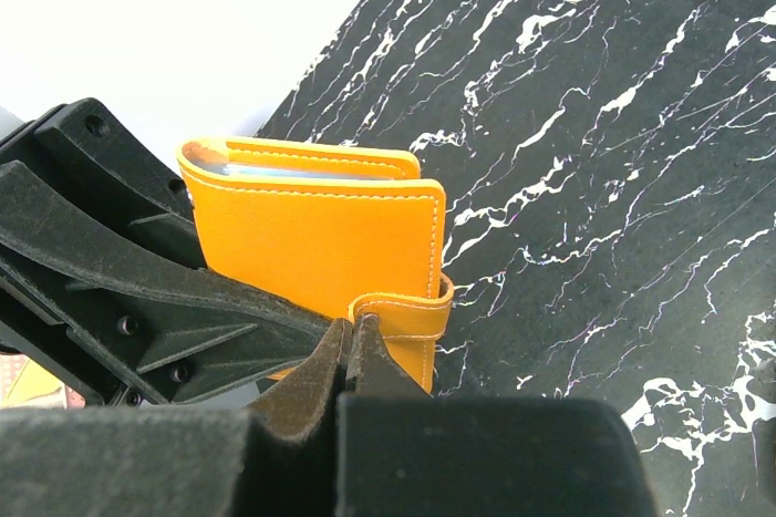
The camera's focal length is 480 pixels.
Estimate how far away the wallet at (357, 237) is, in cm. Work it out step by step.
Actual span ~ 9.2 cm
Edge pixels: (188, 143), (452, 291)
Apparent span = sqrt((452 - 188)**2 + (291 - 143)**2) = 303 px
Depth = focal length * actual span / apparent span = 480 * 9.2 / 303 = 14.6 cm
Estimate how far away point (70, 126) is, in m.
0.15
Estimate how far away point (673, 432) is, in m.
0.32
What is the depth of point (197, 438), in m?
0.03
